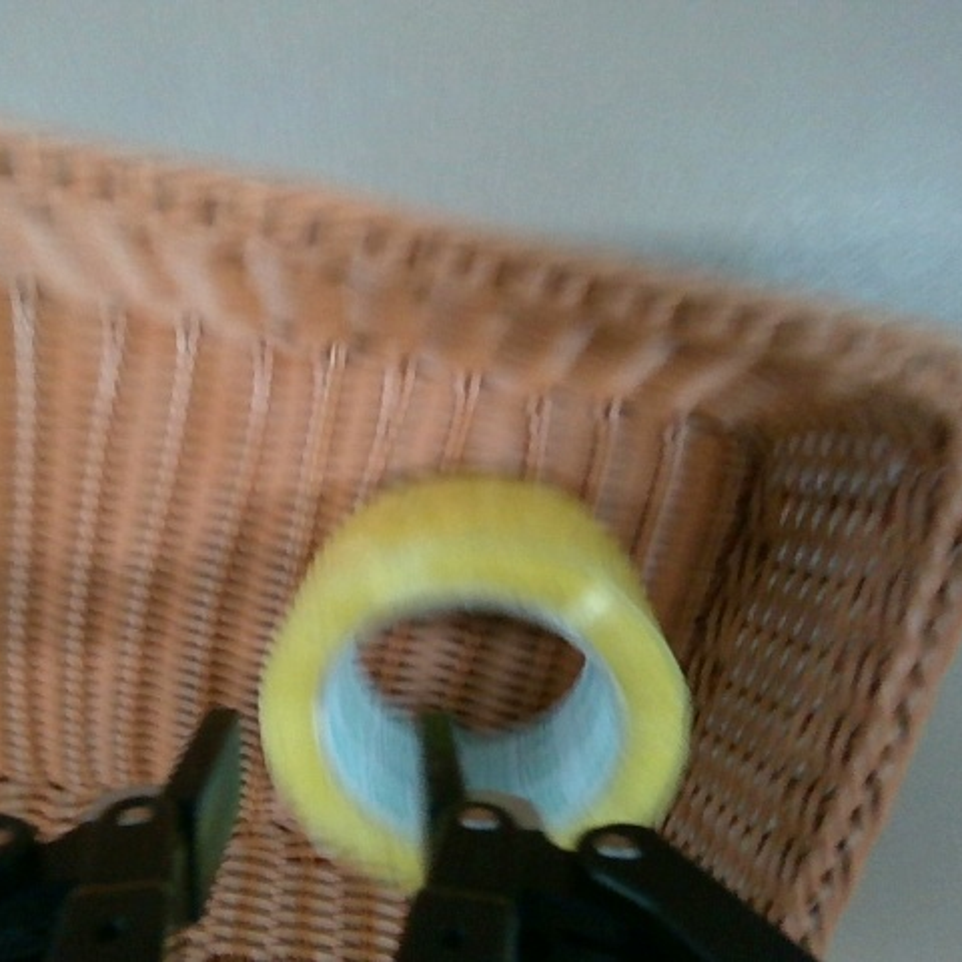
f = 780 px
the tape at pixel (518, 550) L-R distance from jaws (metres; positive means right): +0.04
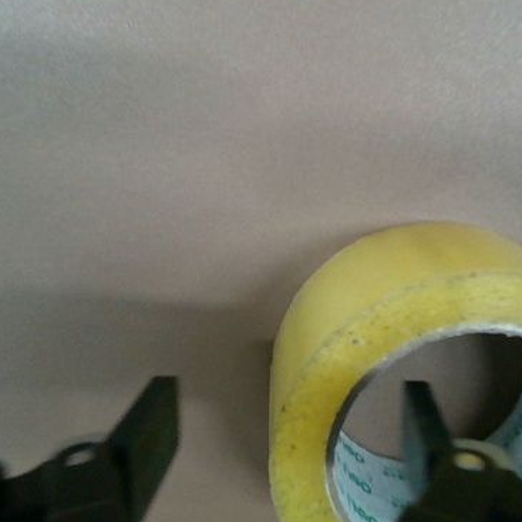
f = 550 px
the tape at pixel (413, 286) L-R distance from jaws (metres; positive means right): +0.03
